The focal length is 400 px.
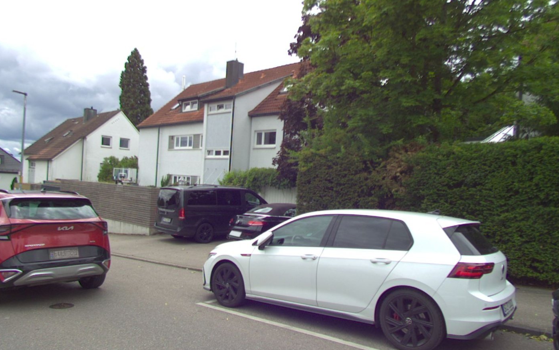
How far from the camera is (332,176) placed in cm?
942

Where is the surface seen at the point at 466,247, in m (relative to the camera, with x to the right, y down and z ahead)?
(1.86, 0.70, 4.11)

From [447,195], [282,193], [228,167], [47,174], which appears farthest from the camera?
[47,174]

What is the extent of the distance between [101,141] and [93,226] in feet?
120

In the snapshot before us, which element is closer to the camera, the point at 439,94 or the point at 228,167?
the point at 439,94

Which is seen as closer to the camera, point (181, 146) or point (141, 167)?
point (181, 146)

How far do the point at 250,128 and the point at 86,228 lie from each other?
18.6 meters

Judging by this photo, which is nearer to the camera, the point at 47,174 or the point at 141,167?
the point at 141,167

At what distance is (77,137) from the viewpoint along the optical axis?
3780 centimetres

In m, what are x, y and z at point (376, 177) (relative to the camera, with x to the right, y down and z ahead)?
(2.09, 0.06, 8.77)

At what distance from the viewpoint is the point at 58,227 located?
454 cm

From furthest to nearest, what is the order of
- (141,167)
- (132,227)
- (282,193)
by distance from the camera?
(141,167) > (282,193) > (132,227)

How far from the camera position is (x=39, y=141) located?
4579 cm

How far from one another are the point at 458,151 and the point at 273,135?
16941mm

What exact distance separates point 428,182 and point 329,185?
2174mm

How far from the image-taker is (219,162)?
2282cm

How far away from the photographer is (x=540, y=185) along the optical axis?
6988 mm

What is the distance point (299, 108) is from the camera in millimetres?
15991

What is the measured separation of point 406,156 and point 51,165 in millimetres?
36023

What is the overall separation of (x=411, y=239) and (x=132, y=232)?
139 inches

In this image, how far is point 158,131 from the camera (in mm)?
29953

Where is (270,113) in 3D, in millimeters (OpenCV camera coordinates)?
(-511, -3232, 21861)

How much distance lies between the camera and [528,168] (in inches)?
279
